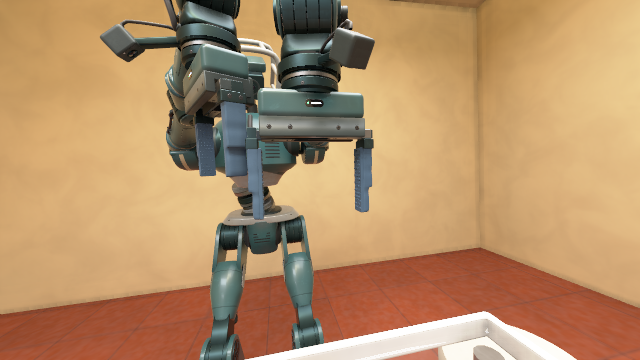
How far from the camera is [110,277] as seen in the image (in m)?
1.937

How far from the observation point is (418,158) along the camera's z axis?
2432 mm

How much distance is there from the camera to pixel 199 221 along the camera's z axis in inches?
80.69

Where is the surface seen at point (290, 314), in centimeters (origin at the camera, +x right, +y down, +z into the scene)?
(-21.1, 96.2, 160.4)

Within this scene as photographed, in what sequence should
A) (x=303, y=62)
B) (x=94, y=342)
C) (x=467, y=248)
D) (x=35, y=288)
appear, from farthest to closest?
(x=467, y=248) → (x=35, y=288) → (x=94, y=342) → (x=303, y=62)

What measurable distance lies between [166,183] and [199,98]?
2137mm

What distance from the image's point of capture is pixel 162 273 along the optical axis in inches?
79.18

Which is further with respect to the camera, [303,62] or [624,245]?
[624,245]

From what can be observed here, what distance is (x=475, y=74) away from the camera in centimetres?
251.7

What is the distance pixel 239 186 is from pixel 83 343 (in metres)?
1.697

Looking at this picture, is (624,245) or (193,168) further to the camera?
(624,245)

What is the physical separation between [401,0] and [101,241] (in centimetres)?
361.2

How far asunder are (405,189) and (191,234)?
216.2 centimetres

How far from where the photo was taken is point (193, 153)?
70.4cm

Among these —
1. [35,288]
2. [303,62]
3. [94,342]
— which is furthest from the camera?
[35,288]

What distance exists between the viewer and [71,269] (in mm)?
1881

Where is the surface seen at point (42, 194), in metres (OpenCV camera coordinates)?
(-2.253, 0.118, 1.821)

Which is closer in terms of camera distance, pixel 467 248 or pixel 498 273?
pixel 498 273

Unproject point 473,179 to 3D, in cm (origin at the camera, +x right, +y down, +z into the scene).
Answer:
(176.1, -0.6, 257.3)

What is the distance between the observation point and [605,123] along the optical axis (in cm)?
157.0

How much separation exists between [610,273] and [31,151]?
446.7cm

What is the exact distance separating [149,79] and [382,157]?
2252 mm

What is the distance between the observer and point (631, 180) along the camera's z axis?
147.1 cm
